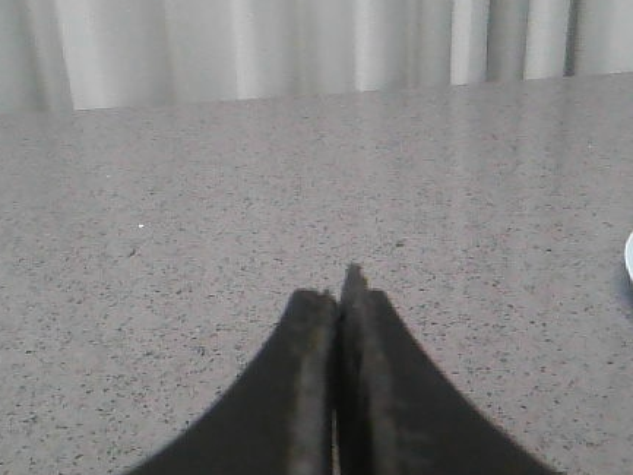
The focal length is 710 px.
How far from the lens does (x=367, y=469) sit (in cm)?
8.4

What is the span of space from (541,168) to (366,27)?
0.269m

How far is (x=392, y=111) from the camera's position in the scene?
0.721 m

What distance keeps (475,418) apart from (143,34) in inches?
28.84

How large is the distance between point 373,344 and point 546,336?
318mm

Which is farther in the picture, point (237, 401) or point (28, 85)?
point (28, 85)

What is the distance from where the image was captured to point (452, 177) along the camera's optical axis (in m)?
0.574

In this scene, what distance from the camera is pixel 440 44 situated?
0.776 meters

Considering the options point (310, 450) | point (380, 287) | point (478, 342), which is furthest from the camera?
point (380, 287)

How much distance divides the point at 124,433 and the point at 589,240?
0.313 meters

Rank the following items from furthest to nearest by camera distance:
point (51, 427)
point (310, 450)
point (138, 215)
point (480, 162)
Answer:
point (480, 162)
point (138, 215)
point (51, 427)
point (310, 450)

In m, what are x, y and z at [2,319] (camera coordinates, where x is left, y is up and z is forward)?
(0.184, -0.047, 0.436)

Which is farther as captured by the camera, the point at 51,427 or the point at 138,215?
the point at 138,215

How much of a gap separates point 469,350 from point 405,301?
55 millimetres

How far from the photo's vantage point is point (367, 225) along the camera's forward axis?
51.1 cm

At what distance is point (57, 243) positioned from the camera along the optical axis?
51.2 centimetres

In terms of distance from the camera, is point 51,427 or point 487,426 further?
point 51,427

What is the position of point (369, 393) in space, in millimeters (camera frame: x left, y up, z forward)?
(-6, -19, 89)

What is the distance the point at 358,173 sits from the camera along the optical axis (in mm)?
589

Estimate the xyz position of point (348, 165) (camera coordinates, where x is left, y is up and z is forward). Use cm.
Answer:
(-2.7, 6.1, 60.5)

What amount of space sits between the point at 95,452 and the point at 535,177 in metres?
0.385

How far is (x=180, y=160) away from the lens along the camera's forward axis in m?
0.632

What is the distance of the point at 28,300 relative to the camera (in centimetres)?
45.1
